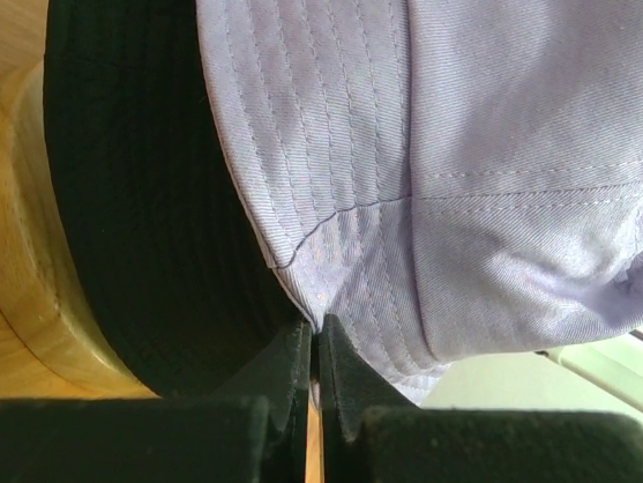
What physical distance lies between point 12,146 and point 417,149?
134mm

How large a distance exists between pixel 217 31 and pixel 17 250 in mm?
108

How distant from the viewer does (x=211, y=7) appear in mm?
110

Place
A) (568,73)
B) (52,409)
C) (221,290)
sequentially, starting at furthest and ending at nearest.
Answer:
(221,290) → (568,73) → (52,409)

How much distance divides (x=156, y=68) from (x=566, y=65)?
0.337 ft

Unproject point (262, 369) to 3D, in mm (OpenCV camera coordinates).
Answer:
(-11, 25, 95)

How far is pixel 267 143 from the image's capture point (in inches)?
4.59

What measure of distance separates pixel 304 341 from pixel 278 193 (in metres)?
0.035

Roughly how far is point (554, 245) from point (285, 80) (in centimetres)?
8.2

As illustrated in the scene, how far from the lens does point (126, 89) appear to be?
0.429 ft

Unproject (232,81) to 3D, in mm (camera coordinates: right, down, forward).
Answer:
(-20, -36, 112)

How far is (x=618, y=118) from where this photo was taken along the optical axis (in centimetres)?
12.1

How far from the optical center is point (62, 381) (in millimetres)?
188

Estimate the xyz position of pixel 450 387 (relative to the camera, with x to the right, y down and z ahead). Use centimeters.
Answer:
(21.2, 24.0, 81.0)

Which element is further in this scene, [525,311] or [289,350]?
[525,311]

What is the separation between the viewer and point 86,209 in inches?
5.50

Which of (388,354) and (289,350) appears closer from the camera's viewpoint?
(289,350)

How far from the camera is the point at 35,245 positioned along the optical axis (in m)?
0.167

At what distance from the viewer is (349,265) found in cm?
13.6

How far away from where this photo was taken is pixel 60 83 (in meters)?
0.129

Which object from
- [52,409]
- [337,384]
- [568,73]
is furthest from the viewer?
[568,73]

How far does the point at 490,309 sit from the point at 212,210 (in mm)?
82
